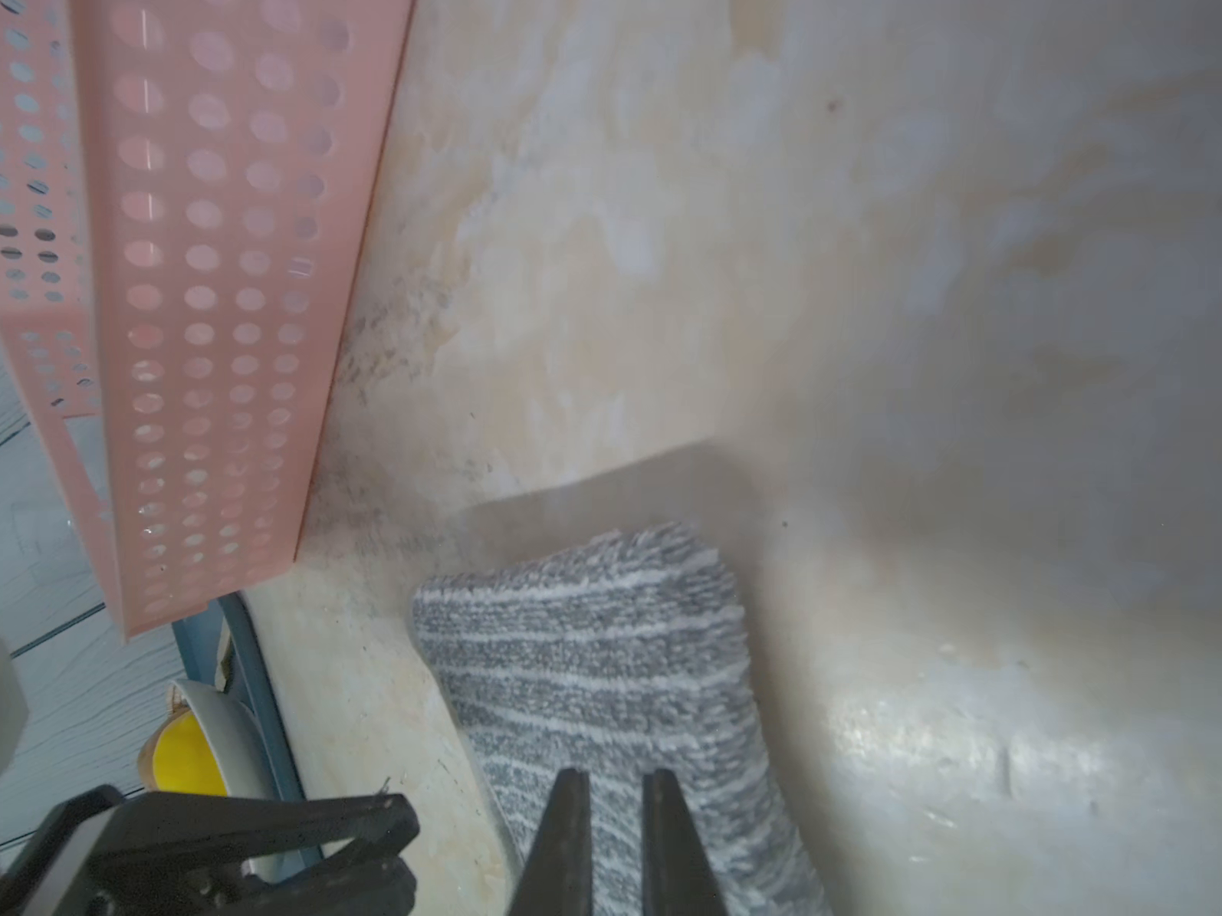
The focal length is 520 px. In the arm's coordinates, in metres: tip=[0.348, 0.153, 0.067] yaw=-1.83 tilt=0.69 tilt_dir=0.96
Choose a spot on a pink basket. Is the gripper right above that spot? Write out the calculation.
Pink basket: at (168, 135)
Going straight down, the gripper lands at: (710, 691)
Error right in the image ≈ -0.148 m
Error up in the image ≈ 0.121 m
Image right, in the arm's axes = (cos(yaw), sin(yaw)) = (cos(-1.83), sin(-1.83)) = (-0.256, -0.967)
Image up, in the arm's axes = (-sin(yaw), cos(yaw)) = (0.967, -0.256)
Move = error right * image right + error up * image up = -0.148 * (-0.256, -0.967) + 0.121 * (0.967, -0.256) = (0.155, 0.112) m
New position = tip + move = (0.348, 0.153) + (0.155, 0.112) = (0.503, 0.265) m
Distance to move = sqrt(0.155^2 + 0.112^2) = 0.191 m
Lined up (within 0.02 m)? 0.191 >= 0.02, so no
